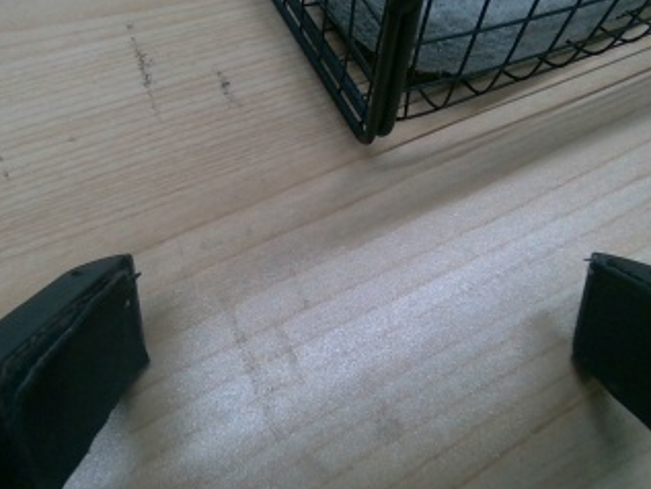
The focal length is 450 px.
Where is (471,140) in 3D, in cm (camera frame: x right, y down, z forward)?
(4.0, -2.9, 12.5)

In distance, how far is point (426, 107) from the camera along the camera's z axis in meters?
0.13

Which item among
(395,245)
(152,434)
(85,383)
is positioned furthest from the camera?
(395,245)

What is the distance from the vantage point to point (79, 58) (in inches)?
5.30

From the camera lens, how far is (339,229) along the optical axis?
11.2 centimetres

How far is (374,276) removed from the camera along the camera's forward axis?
106mm

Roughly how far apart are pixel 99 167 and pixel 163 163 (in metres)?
0.02

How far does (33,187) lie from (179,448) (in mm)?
78

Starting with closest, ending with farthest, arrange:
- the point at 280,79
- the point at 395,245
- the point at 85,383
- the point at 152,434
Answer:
the point at 85,383 → the point at 152,434 → the point at 395,245 → the point at 280,79

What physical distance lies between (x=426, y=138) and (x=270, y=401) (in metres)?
0.08

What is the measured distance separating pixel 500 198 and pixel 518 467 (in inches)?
2.48

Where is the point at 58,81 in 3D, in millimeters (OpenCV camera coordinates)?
(-80, -49, 130)

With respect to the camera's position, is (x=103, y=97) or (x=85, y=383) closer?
(x=85, y=383)

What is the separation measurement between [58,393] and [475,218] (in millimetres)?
96

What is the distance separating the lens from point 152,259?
106 mm

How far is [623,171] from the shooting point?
12.1 cm

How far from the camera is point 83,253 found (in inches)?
4.19

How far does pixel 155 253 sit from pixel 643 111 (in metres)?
0.14

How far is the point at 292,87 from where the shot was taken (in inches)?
5.18

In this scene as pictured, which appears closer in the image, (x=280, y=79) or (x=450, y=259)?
(x=450, y=259)

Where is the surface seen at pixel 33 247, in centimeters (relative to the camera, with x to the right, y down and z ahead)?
(-7.2, 0.1, 10.7)

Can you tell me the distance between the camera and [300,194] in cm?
11.6

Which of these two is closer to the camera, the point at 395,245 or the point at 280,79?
the point at 395,245
